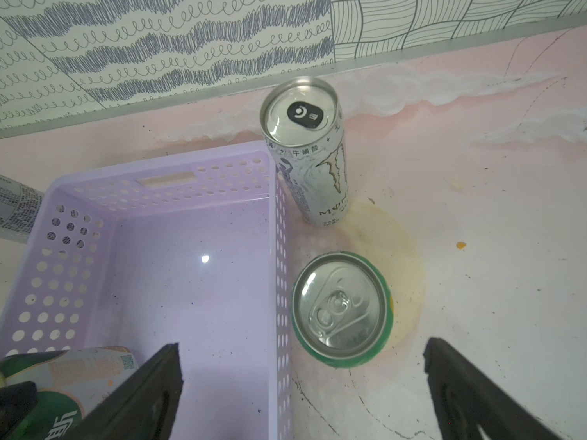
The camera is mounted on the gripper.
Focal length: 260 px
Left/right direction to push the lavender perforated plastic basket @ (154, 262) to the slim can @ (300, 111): right.
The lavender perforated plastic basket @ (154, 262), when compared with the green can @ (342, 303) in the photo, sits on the left.
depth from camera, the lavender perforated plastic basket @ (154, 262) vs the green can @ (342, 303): farther
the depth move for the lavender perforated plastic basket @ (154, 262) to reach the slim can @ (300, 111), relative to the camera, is closer
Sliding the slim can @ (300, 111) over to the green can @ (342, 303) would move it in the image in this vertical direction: down.
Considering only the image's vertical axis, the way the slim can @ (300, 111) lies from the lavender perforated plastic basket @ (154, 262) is up.
